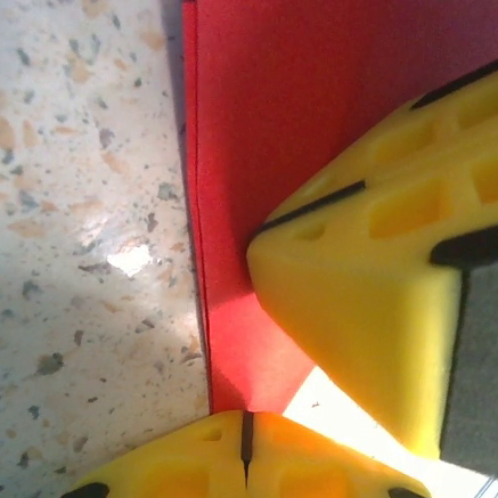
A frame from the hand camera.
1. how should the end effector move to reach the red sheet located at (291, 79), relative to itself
7 mm right, 68 mm up and 11 mm forward.
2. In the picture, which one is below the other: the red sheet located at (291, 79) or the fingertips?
The fingertips.
